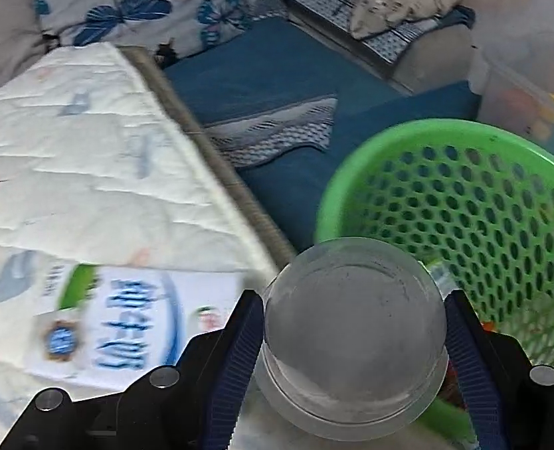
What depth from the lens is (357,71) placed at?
95.6cm

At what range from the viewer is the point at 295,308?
0.448 ft

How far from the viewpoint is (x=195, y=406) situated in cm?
7.5

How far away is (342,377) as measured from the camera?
0.410 feet

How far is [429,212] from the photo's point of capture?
391mm

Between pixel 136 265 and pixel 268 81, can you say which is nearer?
pixel 136 265

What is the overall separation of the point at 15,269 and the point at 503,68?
645mm

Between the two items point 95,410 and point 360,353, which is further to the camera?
point 360,353

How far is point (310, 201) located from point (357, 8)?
0.509m

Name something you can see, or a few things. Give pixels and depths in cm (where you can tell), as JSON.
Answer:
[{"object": "clear plastic cup", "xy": [352, 328]}, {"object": "blue-and-white milk carton", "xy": [119, 322], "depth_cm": 17.8}, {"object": "white quilted bed", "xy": [18, 176], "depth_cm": 30.4}, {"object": "green mesh basket", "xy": [484, 132]}]

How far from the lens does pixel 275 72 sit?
0.961m

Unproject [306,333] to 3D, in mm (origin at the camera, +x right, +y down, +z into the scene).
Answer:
(9, 36, 132)

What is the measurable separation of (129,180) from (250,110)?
602 mm

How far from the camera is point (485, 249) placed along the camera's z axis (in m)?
0.397

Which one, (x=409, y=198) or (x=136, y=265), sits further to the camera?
(x=409, y=198)

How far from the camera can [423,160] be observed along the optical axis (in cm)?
33.7

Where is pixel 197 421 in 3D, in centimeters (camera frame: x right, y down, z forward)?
(-1.7, 3.8, 7.2)

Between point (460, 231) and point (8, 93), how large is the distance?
54.2 cm
